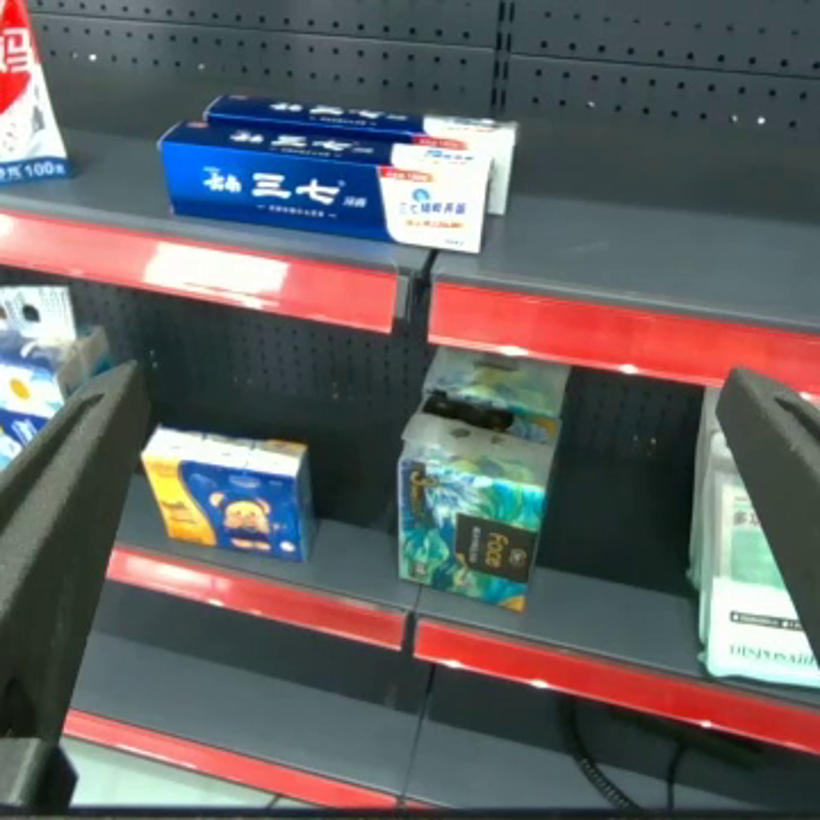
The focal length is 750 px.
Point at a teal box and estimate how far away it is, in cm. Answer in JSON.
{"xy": [470, 470], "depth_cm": 64.9}
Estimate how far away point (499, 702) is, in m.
1.07
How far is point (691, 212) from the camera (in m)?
0.56
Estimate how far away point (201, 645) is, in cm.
112.5
